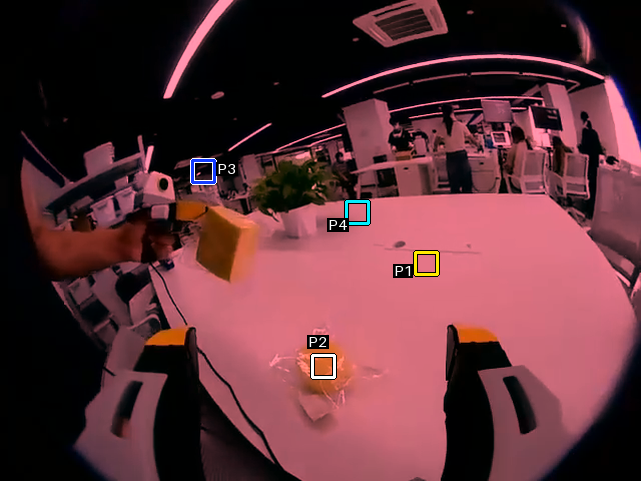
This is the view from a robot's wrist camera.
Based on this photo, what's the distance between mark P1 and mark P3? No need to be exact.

~633 cm

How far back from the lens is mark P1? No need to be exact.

~49 cm

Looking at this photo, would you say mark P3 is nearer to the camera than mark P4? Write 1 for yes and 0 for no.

0

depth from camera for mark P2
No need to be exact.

~25 cm

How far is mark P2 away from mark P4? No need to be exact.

~96 cm

